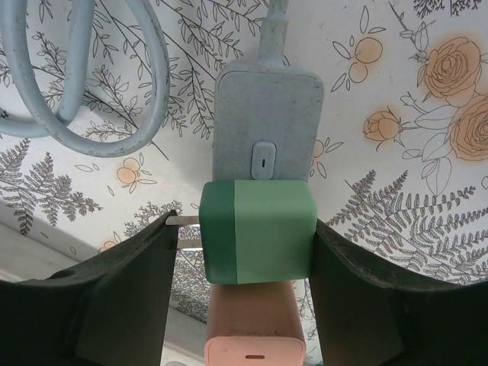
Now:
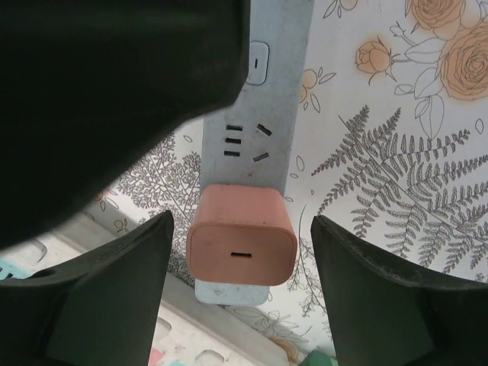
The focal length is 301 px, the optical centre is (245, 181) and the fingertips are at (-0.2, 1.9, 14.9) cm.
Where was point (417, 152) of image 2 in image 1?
[421, 207]
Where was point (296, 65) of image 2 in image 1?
[303, 160]
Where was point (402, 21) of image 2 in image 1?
[413, 91]
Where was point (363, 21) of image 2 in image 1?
[373, 93]
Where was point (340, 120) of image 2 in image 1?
[346, 184]
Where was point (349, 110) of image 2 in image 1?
[356, 174]
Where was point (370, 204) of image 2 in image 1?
[373, 252]
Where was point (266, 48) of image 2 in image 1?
[273, 148]
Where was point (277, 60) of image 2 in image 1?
[285, 157]
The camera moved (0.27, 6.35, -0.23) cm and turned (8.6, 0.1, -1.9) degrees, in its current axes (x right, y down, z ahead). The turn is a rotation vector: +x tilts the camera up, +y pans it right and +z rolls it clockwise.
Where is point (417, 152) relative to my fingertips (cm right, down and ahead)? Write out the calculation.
In image 1: (421, 207)
Lens distortion: small
With the camera's turn undone = (421, 207) rotated by (-8.6, -0.1, 1.9) degrees = (423, 259)
Disparity in y = 259 − 152 = 107 px
Pixels from centre = 259 − 181 = 78 px
Depth = (focal length × move down − pixels from centre × move ahead) ÷ disparity = (301 × 6.35 − 78 × (-0.23)) ÷ 107 = (1911.35 − (-17.94)) ÷ 107 = 1929.29 ÷ 107 = 18.0 cm
Right of the camera = (x − centre x) × depth ÷ focal length = (417 − 245) × 18.0 ÷ 301 = 10.3 cm
Down from the camera = (y − centre y) × depth ÷ focal length = (152 − 181) × 18.0 ÷ 301 = -1.7 cm
Offset = (right, down, depth) − fingertips = (10.3, -1.7, 18.0) − (-0.2, 1.9, 14.9) = (10.5, -3.6, 3.1) cm
Would closing now pinch that exact spot? no
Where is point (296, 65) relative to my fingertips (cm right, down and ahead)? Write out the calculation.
In image 1: (303, 160)
Lens distortion: small
With the camera's turn undone = (303, 160) rotated by (-8.6, -0.1, 1.9) degrees = (302, 207)
Disparity in y = 207 − 65 = 142 px
Pixels from centre = 207 − 181 = 26 px
Depth = (focal length × move down − pixels from centre × move ahead) ÷ disparity = (301 × 6.35 − 26 × (-0.23)) ÷ 142 = (1911.35 − (-5.98)) ÷ 142 = 1917.33 ÷ 142 = 13.5 cm
Right of the camera = (x − centre x) × depth ÷ focal length = (296 − 245) × 13.5 ÷ 301 = 2.3 cm
Down from the camera = (y − centre y) × depth ÷ focal length = (65 − 181) × 13.5 ÷ 301 = -5.2 cm
Offset = (right, down, depth) − fingertips = (2.3, -5.2, 13.5) − (-0.2, 1.9, 14.9) = (2.5, -7.1, -1.4) cm
Would closing now pinch that exact spot? no
